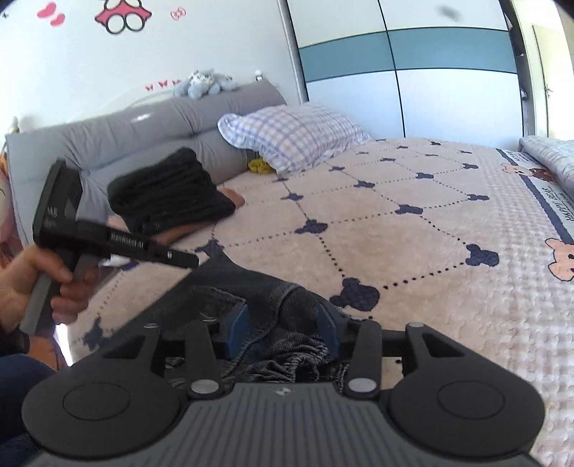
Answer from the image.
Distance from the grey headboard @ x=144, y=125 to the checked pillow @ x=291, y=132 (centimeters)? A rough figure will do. Taking depth into account, the checked pillow @ x=291, y=132 and the grey headboard @ x=144, y=125 are 56 cm apart.
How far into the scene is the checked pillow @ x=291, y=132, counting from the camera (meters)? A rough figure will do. Relative to the camera, the checked pillow @ x=291, y=132 sits at a depth of 0.97 m.
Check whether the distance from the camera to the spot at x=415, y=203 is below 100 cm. Yes
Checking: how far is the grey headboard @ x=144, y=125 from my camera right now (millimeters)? In this image, the depth of the grey headboard @ x=144, y=125 is roughly 794 mm.
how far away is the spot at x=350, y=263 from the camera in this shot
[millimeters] From where the picture was taken, the spot at x=350, y=263 is about 383 mm away.
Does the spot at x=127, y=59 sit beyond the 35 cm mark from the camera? Yes
